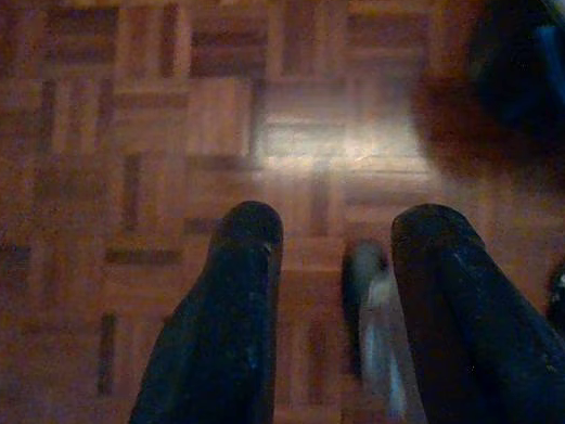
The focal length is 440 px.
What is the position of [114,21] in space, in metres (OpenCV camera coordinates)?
(-0.262, -0.298, 0.688)

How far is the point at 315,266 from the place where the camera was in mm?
647

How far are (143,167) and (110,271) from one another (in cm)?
16.6

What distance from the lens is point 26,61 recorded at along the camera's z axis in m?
0.707

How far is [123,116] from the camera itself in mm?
686

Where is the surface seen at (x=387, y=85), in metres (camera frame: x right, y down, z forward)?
(0.155, -0.188, 0.637)

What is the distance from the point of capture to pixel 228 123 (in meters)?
0.666

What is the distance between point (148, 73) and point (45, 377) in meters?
0.493

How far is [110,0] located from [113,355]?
54.7 centimetres

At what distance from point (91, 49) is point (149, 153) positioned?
0.190 m

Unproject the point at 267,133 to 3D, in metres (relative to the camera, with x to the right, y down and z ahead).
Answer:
(-0.022, -0.118, 0.659)

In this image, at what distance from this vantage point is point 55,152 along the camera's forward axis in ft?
2.295

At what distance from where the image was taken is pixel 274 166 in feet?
2.157

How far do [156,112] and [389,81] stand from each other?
35.5 centimetres

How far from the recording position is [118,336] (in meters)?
0.681

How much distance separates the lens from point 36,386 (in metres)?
0.696

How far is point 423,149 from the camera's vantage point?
63.1 cm

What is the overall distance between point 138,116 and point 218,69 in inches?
5.63
